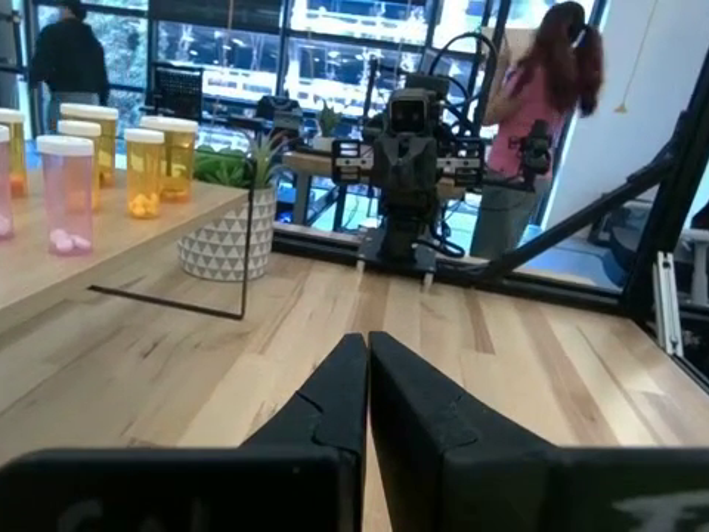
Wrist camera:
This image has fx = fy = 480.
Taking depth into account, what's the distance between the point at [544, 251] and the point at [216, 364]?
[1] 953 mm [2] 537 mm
2
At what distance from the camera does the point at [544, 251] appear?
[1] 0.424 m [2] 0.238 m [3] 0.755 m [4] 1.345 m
3
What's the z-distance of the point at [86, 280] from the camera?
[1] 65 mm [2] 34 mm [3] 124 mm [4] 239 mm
4
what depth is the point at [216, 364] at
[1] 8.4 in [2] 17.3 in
2
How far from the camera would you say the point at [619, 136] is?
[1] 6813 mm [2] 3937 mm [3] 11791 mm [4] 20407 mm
2
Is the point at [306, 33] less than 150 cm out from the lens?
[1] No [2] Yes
1
